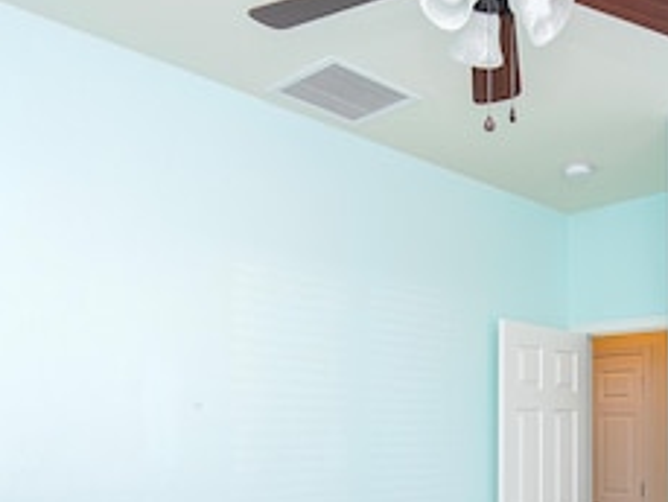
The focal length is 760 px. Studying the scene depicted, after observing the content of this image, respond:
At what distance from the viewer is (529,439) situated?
142 inches

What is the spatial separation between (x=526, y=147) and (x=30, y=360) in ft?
6.66

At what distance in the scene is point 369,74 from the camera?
2.80m

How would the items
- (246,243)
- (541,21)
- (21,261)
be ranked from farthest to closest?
1. (246,243)
2. (21,261)
3. (541,21)

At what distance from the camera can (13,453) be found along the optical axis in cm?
241

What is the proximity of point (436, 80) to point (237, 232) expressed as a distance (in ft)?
2.94

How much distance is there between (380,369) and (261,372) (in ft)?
1.87

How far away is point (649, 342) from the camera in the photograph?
4.97m

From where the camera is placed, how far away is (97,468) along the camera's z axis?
8.35 ft

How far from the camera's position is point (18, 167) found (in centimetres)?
260

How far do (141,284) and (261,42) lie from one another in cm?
87

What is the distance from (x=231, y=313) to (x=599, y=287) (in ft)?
6.79

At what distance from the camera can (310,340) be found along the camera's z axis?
3.08 m

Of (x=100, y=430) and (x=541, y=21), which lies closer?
(x=541, y=21)

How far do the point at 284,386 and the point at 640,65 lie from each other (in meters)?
1.71

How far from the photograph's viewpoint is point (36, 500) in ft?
7.93

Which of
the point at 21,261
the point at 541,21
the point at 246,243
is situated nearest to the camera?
the point at 541,21

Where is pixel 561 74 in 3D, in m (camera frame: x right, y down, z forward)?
(0.78, -0.59, 2.62)

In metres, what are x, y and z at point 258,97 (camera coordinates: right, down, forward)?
(-0.24, -0.54, 3.11)

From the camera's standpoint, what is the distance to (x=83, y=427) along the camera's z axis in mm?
2548

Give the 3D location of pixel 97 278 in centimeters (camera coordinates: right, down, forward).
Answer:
(-71, 11, 268)

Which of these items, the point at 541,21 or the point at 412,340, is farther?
the point at 412,340
